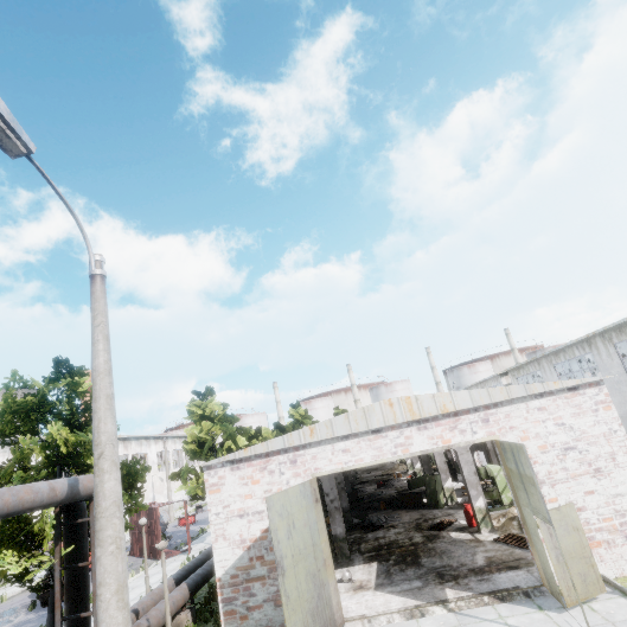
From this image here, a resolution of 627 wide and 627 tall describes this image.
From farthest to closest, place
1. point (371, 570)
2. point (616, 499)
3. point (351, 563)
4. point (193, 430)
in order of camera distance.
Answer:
point (193, 430), point (351, 563), point (371, 570), point (616, 499)

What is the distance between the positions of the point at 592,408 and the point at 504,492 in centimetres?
932

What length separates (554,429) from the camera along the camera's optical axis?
11.2 m

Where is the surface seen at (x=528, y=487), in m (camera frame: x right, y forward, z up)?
(5.24, 9.20, -4.32)

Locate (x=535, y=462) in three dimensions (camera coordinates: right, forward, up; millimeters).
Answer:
(6435, 10956, -4407)

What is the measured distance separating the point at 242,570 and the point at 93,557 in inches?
162

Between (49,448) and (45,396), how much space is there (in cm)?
222

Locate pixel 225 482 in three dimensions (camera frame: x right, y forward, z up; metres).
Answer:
(-2.78, 11.77, -5.44)

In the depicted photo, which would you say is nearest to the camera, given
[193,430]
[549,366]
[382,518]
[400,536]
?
[400,536]

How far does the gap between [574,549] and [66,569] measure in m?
13.0

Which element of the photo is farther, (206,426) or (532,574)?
(206,426)

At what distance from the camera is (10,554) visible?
933 cm

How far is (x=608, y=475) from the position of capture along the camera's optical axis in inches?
419

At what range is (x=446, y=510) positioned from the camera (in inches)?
794

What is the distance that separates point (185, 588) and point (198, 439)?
456 inches

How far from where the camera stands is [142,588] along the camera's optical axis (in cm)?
1788

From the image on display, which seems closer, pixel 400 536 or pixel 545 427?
pixel 545 427

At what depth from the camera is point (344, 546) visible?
15.6 m

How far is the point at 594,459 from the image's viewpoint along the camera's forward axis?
426 inches

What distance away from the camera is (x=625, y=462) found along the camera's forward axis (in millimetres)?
10698

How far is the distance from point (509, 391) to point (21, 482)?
1420cm

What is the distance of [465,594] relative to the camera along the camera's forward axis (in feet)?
34.4
